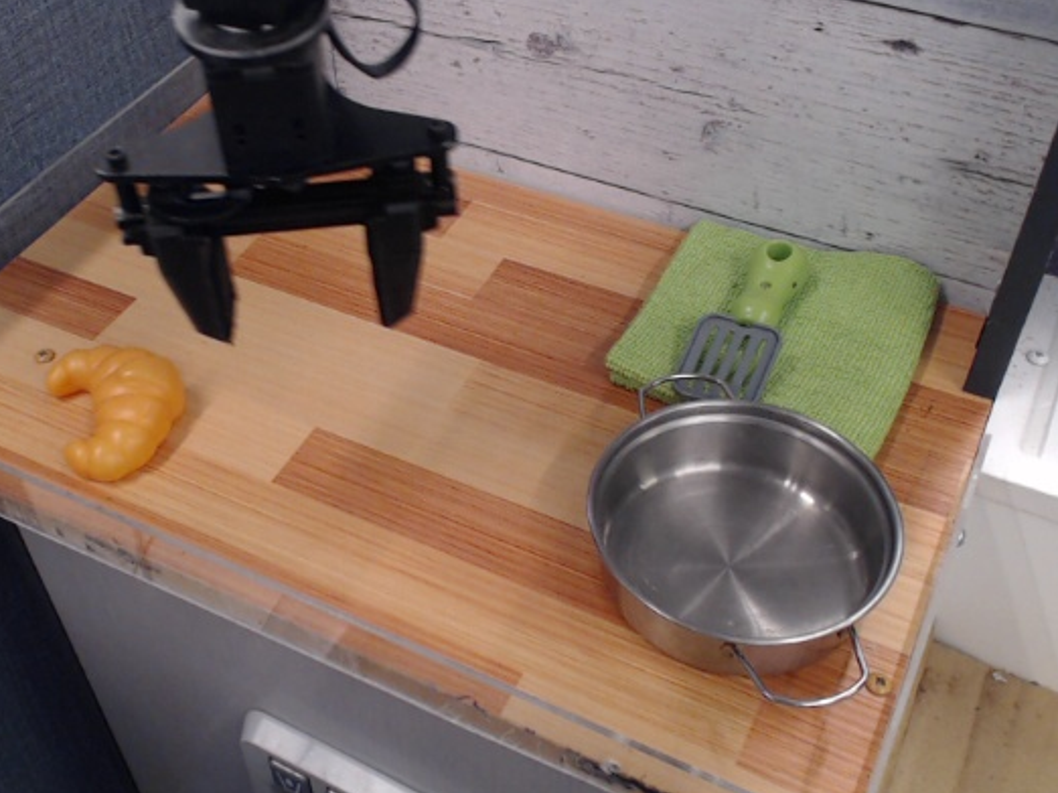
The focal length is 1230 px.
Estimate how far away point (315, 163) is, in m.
0.35
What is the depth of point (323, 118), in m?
0.36
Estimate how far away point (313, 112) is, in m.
0.34
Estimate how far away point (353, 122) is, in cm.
36.1
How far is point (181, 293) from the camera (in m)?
0.37
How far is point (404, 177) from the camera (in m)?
0.36
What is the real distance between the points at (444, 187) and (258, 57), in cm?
7.7
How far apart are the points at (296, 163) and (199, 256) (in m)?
0.04
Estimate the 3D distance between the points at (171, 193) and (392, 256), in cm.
6.7
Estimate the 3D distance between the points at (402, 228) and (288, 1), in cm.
7.8
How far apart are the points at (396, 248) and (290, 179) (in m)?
0.04
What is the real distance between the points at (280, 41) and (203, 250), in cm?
7.9
